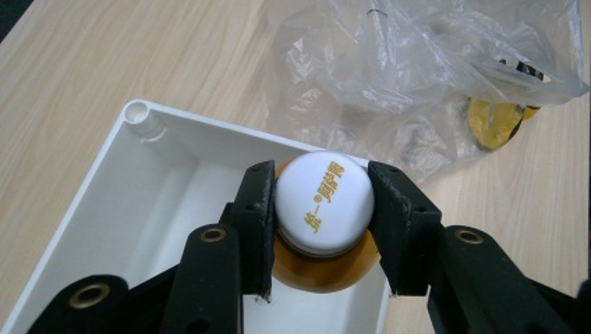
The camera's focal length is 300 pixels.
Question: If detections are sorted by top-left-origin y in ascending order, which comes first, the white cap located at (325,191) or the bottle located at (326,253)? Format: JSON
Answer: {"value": "the white cap"}

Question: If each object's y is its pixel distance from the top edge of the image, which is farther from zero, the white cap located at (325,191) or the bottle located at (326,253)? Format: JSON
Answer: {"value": "the bottle"}

